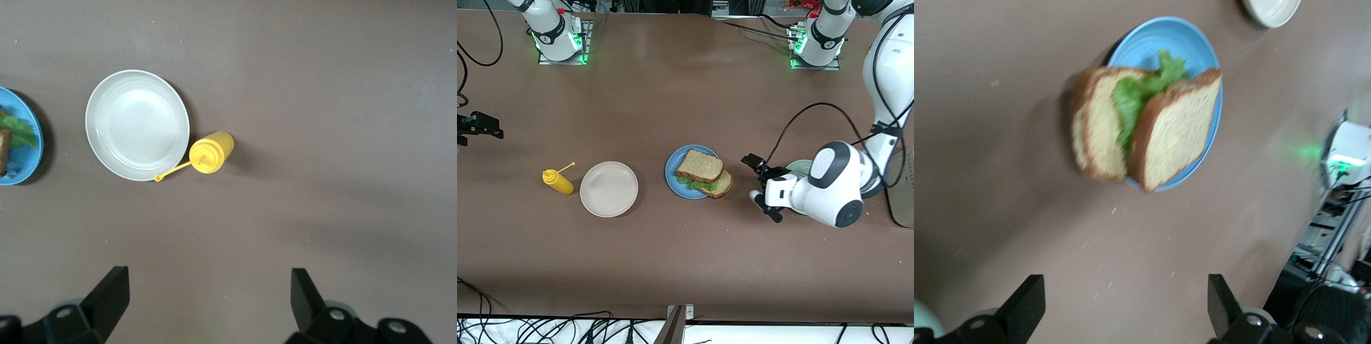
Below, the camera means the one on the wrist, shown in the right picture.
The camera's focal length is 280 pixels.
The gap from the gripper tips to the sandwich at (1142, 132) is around 133 mm.
